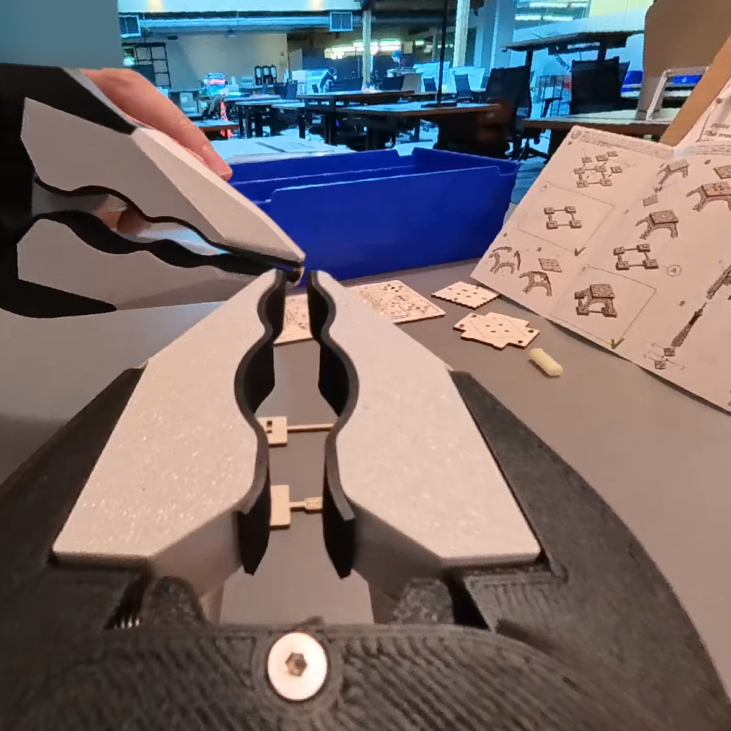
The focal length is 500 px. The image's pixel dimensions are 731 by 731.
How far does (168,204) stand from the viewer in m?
0.145

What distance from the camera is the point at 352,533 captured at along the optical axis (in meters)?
0.075

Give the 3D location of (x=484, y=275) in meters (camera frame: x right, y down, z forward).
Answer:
(0.111, -0.092, 0.495)

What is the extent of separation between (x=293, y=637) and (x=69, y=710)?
0.022m

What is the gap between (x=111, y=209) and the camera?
0.636ft

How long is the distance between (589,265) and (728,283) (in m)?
0.103

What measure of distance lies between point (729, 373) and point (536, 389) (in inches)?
4.18

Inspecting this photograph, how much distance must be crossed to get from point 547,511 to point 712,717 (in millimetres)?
24

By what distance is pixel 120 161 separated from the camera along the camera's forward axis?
142 mm

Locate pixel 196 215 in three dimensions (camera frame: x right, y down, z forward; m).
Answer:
(-0.053, -0.047, 0.145)

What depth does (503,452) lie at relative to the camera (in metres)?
0.083

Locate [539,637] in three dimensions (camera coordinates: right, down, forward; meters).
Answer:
(0.019, 0.029, 0.062)

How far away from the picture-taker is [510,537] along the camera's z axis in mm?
72

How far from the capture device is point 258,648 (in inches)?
2.09

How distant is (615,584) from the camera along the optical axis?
0.069 metres

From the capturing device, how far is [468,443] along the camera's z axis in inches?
3.31

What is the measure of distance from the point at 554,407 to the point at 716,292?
131mm

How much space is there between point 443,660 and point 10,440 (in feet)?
1.025
